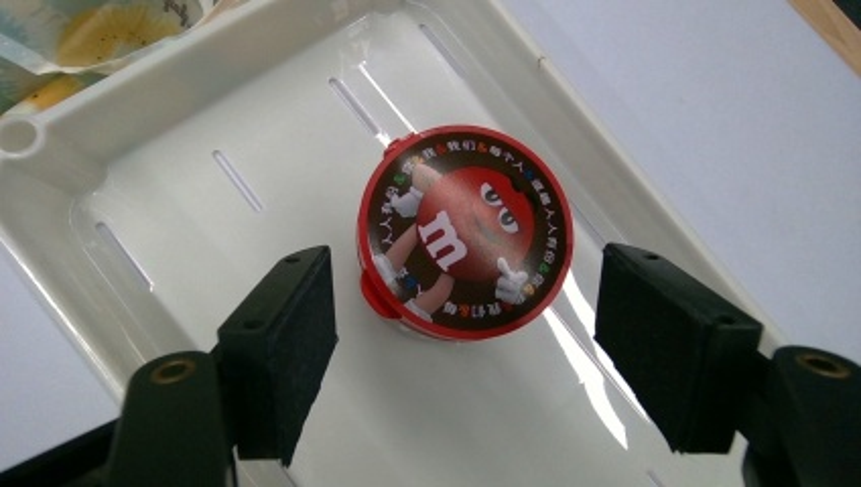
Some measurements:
Prompt: Where is the cartoon lid located with respect to the camera? Answer as x, y, z in meters, with axes x forward, y left, z up.
Response: (0.126, -0.010, 0.002)

